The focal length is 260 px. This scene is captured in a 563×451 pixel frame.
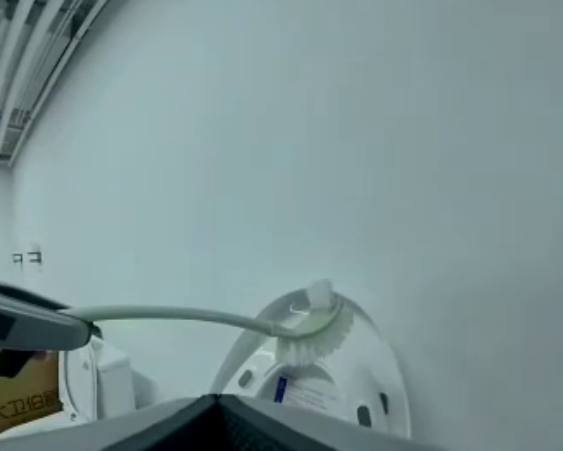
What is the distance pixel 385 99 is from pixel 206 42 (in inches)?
21.90

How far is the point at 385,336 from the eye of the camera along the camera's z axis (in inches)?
16.40

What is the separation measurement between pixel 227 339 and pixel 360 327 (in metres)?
0.352

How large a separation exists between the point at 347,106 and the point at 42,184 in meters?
2.181

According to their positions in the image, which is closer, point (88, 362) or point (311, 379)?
point (311, 379)

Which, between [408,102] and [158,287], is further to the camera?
[158,287]

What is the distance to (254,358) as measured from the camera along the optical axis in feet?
1.423

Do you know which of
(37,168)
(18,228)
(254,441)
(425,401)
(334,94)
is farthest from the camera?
(18,228)

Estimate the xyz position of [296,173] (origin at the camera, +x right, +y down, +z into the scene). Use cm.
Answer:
(3.0, -10.4, 53.8)

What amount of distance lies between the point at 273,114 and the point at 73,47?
1701 millimetres

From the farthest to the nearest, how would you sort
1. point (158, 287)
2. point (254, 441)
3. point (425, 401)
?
point (158, 287)
point (425, 401)
point (254, 441)

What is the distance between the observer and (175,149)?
2.379 feet

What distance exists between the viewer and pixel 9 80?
4.227 ft

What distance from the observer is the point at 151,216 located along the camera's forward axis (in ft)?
2.506

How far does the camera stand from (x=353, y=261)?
1.527 ft

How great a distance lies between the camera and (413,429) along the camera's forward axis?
1.171 feet

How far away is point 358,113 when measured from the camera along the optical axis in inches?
19.26

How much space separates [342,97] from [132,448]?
0.574m

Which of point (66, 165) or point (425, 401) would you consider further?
point (66, 165)

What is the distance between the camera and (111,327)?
89.8 cm

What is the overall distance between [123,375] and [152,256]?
420 mm

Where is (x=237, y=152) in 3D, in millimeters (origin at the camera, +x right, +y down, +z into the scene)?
(-98, -172, 610)

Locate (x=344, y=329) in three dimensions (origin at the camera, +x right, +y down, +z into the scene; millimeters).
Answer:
(107, 164, 409)
